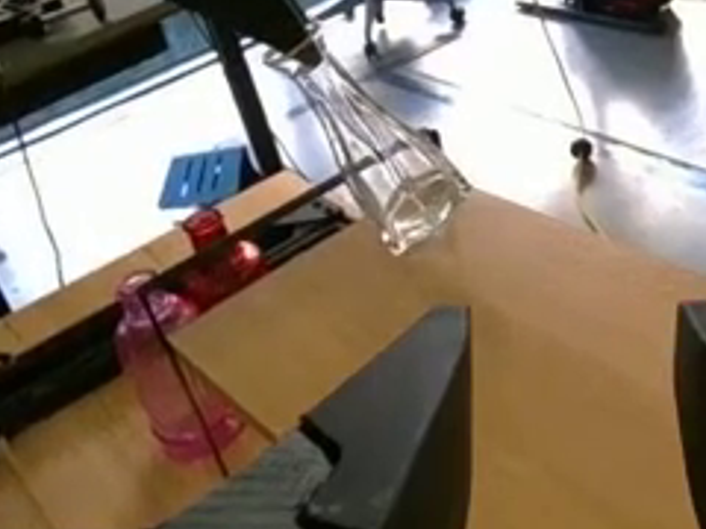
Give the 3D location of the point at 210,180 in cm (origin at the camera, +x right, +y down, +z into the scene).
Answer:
(-41.1, -25.4, 290.6)

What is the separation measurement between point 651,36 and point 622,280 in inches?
114.05

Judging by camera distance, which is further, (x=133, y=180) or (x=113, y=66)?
(x=133, y=180)

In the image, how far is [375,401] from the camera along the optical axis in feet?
0.26

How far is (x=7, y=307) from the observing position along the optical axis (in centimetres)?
117.7

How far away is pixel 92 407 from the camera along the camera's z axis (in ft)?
2.53

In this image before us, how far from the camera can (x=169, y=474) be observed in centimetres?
67.8

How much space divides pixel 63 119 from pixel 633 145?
86.95 inches

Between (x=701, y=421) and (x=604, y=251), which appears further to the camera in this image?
(x=604, y=251)

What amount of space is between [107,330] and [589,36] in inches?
108.90

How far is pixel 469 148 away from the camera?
280.5cm

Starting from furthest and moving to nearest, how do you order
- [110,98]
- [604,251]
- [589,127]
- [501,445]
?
[110,98] → [589,127] → [604,251] → [501,445]

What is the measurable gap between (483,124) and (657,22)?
33.27 inches

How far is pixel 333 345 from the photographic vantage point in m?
0.49

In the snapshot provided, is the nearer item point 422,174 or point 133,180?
point 422,174

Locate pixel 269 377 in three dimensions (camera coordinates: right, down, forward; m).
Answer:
(-0.039, 0.055, 0.486)

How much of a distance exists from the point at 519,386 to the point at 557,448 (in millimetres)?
43

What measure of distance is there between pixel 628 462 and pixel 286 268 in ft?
0.83

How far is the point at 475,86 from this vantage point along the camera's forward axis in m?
3.17

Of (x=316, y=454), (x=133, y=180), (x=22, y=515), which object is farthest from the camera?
(x=133, y=180)

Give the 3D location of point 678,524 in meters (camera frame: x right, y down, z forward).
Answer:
(0.117, 0.094, 0.338)

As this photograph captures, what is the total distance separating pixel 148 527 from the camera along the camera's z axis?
0.64m

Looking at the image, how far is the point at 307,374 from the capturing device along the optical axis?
0.48 m
